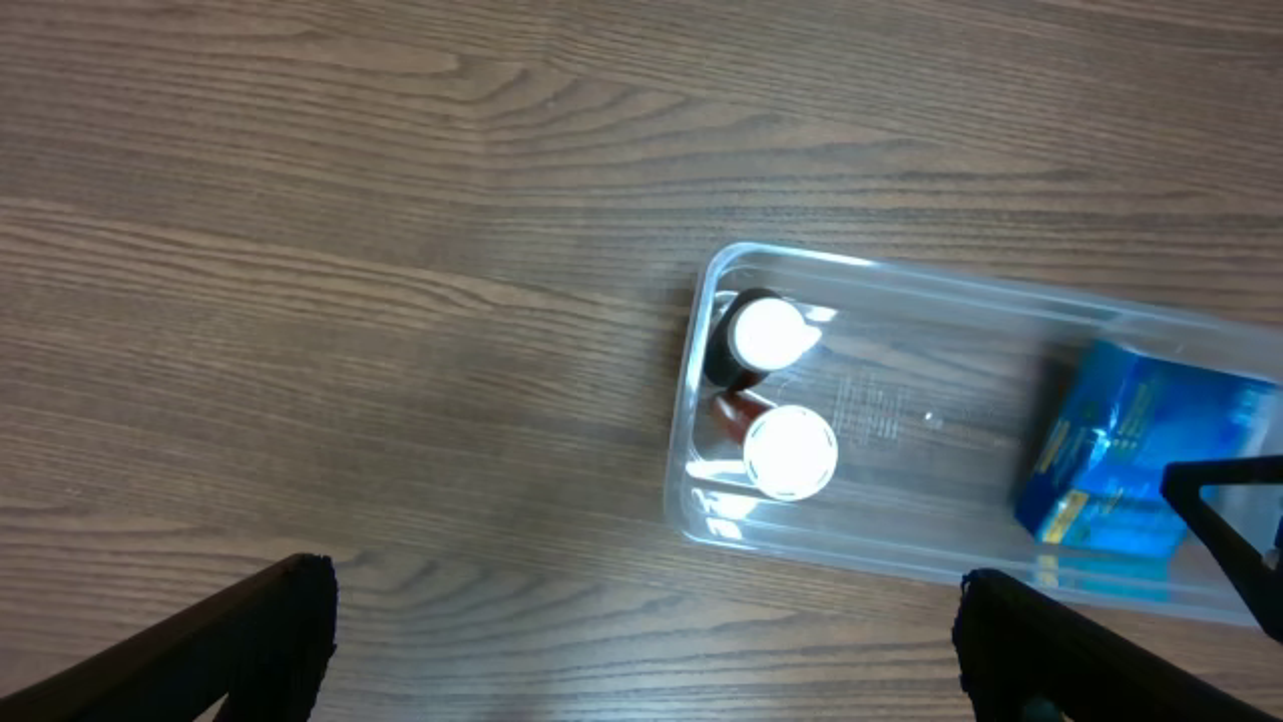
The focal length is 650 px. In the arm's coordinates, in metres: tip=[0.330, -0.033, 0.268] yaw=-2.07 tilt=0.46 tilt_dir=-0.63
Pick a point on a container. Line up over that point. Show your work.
Container: pixel (684, 500)
Where the gripper would land: (610, 422)
Gap right in the picture ≈ 0.042 m
Gap up in the picture ≈ -0.044 m
Picture right, in the arm's axes = (cos(yaw), sin(yaw)) = (cos(-2.07), sin(-2.07)) = (-0.479, -0.878)
Picture up, in the arm's axes = (-sin(yaw), cos(yaw)) = (0.878, -0.479)
Move = gap right × picture right + gap up × picture up = 0.042 × (-0.479, -0.878) + (-0.044) × (0.878, -0.479) = (-0.059, -0.016) m
New position = tip + move = (0.330, -0.033) + (-0.059, -0.016) = (0.271, -0.049) m
Distance to move = √((-0.059)² + (-0.016)²) = 0.061 m
Already lined up (within 0.02 m)? 0.061 ≥ 0.02, so no
